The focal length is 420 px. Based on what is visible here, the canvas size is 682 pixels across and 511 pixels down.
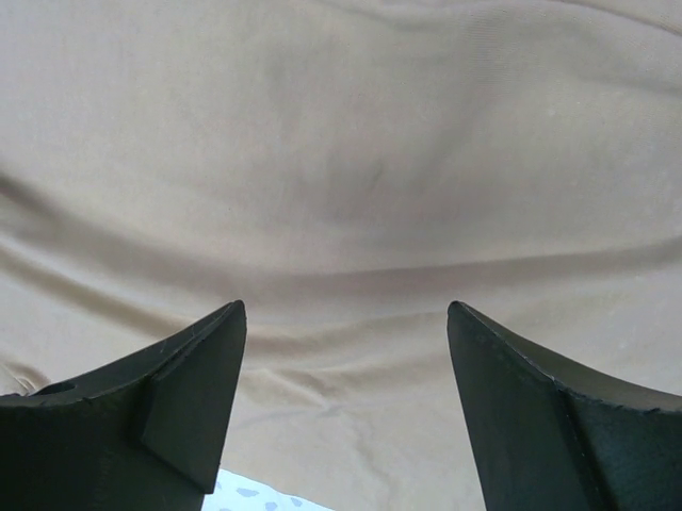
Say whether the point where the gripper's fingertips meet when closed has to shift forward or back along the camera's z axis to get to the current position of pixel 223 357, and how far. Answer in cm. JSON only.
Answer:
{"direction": "back", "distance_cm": 2.7}

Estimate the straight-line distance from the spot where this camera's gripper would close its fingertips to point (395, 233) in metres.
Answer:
0.056

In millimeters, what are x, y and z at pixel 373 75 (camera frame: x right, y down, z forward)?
(9, -73, 162)

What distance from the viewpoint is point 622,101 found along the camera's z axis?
150 mm

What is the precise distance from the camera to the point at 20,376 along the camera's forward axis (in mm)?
294

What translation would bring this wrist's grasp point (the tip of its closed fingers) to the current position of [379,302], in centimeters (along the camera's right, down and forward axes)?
(1.6, 0.2, 5.9)

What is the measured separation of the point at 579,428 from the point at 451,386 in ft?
0.543

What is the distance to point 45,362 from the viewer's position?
0.282 meters

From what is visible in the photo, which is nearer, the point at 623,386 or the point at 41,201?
the point at 623,386

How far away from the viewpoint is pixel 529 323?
0.649 feet

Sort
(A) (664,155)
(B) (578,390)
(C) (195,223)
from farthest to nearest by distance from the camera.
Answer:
(C) (195,223) → (A) (664,155) → (B) (578,390)

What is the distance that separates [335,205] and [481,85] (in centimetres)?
7.7

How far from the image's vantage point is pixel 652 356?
0.193 meters

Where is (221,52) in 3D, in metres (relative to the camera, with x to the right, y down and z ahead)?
(-0.052, -0.085, 0.169)

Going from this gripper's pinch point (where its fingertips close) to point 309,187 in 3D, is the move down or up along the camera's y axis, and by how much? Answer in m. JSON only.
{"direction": "up", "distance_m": 0.051}

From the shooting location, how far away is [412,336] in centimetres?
21.4

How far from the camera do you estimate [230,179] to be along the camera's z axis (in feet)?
0.636

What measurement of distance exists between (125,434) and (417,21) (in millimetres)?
155

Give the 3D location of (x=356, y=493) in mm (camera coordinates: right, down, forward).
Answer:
(5, 156, 280)

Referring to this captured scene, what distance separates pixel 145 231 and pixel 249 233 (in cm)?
5.8

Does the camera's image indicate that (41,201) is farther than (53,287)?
No

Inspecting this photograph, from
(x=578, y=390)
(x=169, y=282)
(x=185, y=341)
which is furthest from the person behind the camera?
(x=169, y=282)

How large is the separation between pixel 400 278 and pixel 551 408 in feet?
0.422

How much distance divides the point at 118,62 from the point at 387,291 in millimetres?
157

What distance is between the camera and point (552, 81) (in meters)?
0.152

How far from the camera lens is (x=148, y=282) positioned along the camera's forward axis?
232mm

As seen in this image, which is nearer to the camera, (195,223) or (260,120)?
(260,120)
